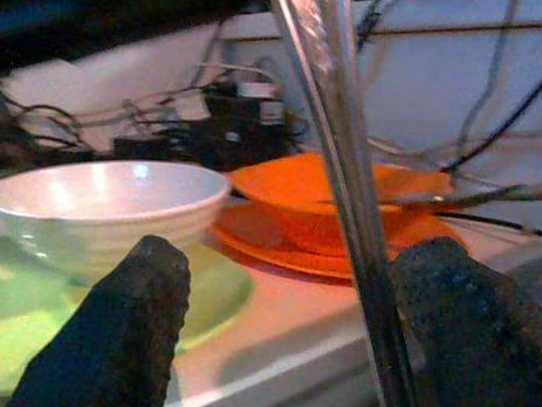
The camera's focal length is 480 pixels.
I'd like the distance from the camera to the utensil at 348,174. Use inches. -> 3.4 inches, roughly.
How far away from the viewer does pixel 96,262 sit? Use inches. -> Depth: 11.0 inches.
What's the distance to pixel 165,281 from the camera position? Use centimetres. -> Somewhere near 9.0 centimetres.
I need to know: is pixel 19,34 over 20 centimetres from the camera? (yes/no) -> no
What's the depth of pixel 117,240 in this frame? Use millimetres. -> 268 millimetres or so.
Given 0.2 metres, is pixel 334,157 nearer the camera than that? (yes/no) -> yes
